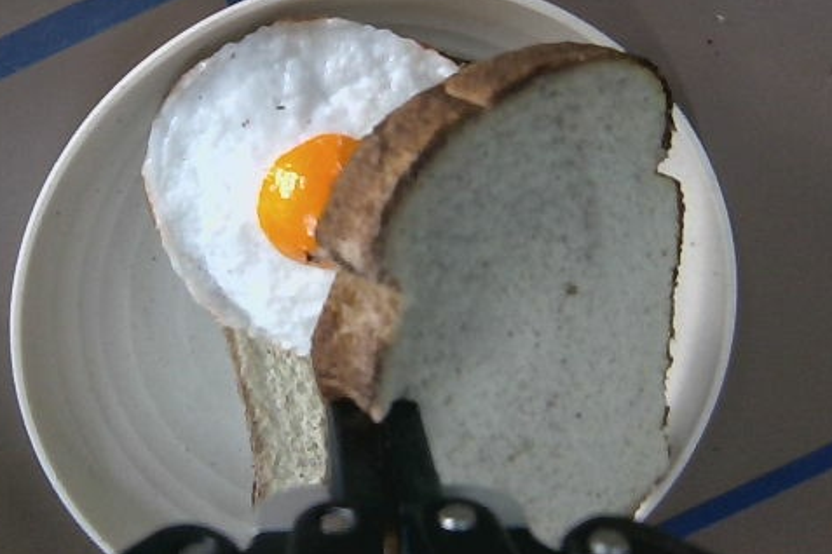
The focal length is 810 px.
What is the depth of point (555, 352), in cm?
16.4
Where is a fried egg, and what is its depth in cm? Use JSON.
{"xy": [276, 178], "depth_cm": 20.3}
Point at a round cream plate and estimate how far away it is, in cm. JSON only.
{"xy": [84, 351], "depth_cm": 23.0}
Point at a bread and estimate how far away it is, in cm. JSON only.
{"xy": [536, 283], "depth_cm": 15.7}
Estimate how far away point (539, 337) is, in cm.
16.1
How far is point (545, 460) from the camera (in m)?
0.169
